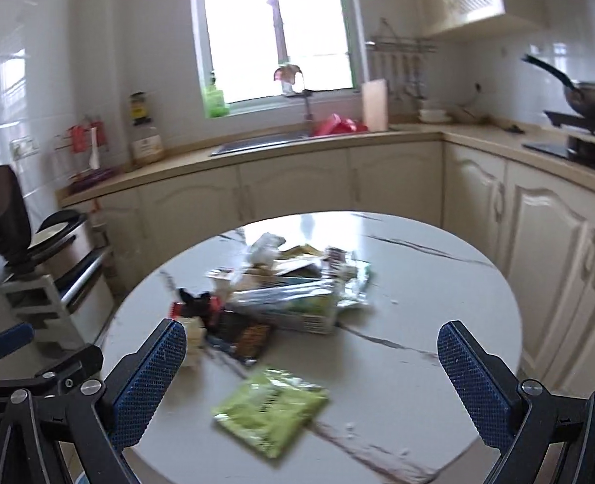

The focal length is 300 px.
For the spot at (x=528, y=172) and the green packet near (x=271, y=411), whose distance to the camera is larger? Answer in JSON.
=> {"estimate": "spot at (x=528, y=172)"}
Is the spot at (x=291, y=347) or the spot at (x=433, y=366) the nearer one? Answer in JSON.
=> {"estimate": "spot at (x=433, y=366)"}
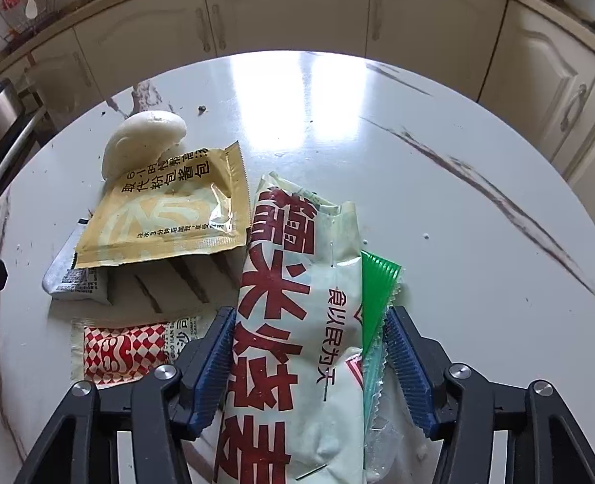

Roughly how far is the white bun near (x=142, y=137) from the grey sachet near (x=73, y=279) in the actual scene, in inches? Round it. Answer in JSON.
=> {"estimate_in": 4}
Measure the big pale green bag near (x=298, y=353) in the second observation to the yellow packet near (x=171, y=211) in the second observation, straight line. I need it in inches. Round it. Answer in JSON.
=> {"estimate_in": 4}
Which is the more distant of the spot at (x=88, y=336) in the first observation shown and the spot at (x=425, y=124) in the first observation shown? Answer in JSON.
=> {"estimate": "spot at (x=425, y=124) in the first observation shown"}
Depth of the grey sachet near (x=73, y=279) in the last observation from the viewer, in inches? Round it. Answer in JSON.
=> {"estimate_in": 5}
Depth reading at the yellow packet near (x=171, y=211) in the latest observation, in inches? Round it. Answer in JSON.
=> {"estimate_in": 5}
